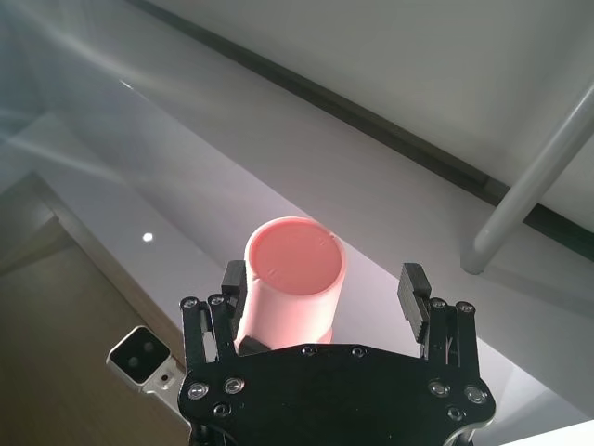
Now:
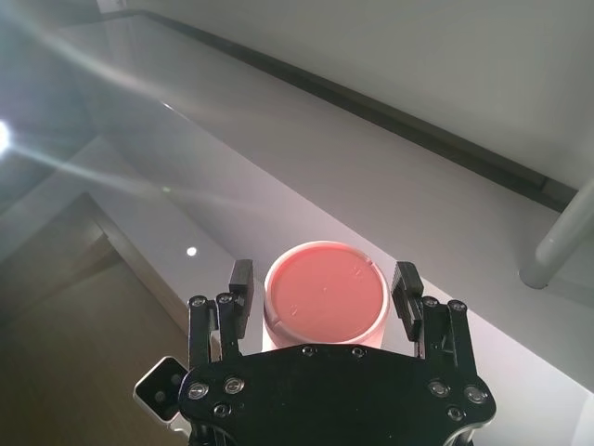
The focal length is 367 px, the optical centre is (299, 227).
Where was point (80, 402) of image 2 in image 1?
[27, 389]
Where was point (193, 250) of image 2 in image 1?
[149, 236]
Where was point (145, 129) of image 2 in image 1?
[101, 108]
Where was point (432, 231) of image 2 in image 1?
[384, 220]
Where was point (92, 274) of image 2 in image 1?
[41, 257]
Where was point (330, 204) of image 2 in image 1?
[290, 192]
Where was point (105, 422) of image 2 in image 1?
[55, 407]
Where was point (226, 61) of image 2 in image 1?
[190, 43]
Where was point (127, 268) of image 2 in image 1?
[80, 251]
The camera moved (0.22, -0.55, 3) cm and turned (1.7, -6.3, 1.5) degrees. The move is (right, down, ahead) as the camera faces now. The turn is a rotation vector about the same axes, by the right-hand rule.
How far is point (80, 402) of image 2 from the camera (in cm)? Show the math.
Match in image 1: (27, 389)
Lens distortion: small
With the camera's turn undone = (27, 389) rotated by (-1.7, 6.3, -1.5) degrees = (86, 396)
Disparity in x = 86 - 80 = 6 px, too small to triangulate
Depth by eye: about 112.6 cm
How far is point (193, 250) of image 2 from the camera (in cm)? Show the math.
Match in image 1: (149, 236)
Lens distortion: small
With the camera's turn undone = (149, 236) rotated by (-1.7, 6.3, -1.5) degrees = (194, 250)
Disparity in x = 194 - 193 = 1 px, too small to triangulate
Depth by eye: about 141.6 cm
